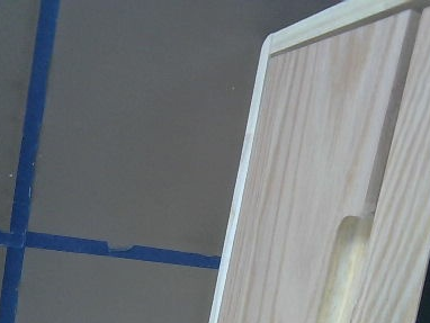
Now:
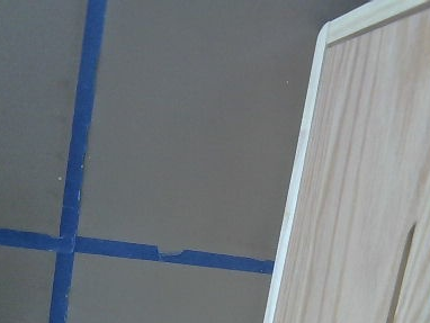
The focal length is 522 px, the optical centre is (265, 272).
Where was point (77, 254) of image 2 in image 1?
[27, 249]
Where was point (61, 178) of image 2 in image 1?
[12, 175]
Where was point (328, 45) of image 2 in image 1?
[271, 55]
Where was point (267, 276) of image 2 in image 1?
[212, 270]
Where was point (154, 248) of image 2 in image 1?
[104, 243]
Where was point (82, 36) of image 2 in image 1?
[34, 38]
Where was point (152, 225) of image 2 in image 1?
[102, 221]
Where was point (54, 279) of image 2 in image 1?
[5, 273]
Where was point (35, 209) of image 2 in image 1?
out of view
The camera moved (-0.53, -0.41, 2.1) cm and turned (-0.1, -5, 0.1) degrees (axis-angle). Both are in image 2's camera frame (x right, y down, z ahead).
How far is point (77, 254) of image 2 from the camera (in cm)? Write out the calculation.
In image 1: (27, 249)
Lens distortion: small
With the camera's turn undone = (27, 249) rotated by (0.1, 5, -0.1) degrees = (80, 249)
Disparity in y = 249 - 254 = -5 px, too small to triangulate
Depth by eye ≈ 30.7 cm
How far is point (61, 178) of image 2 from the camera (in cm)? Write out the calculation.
In image 1: (12, 175)
Lens distortion: small
With the camera's turn undone = (12, 175) rotated by (0.1, 5, -0.1) degrees = (66, 178)
Disparity in x = 66 - 61 = 5 px, too small to triangulate
Depth by eye ≈ 29.7 cm
